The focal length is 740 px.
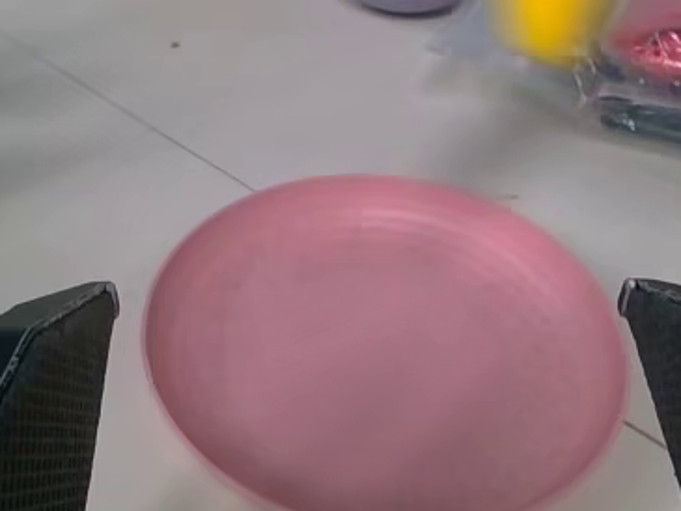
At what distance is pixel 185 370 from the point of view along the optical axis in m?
0.290

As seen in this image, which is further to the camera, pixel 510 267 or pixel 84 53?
pixel 84 53

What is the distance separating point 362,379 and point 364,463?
42 mm

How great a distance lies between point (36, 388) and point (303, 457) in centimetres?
20.1

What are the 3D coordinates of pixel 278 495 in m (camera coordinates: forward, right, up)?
(0.247, -0.021, -0.081)

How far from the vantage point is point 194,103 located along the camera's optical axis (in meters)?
0.468

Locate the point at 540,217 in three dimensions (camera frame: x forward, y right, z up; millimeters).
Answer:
(396, 103, 20)

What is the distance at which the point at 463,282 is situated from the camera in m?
0.341

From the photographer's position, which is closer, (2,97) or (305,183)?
(305,183)

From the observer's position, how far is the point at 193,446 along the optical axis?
0.808 ft

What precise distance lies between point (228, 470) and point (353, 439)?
50 millimetres

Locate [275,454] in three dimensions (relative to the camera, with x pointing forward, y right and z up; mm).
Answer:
(262, -24, -71)

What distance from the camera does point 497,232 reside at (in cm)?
35.2

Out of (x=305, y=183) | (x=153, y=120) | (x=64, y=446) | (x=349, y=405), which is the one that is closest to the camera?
(x=64, y=446)

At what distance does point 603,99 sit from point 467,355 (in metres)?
0.220

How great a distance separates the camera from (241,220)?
1.151 ft

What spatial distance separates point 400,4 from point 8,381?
53.1 centimetres

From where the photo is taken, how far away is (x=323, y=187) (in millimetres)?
365

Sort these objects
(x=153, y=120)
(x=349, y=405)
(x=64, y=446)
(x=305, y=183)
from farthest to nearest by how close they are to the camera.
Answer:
(x=153, y=120), (x=305, y=183), (x=349, y=405), (x=64, y=446)

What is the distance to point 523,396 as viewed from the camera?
29.4 cm

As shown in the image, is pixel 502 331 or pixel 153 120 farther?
pixel 153 120

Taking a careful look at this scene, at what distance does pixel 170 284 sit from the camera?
318 mm

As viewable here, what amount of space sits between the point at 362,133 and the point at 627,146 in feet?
0.508
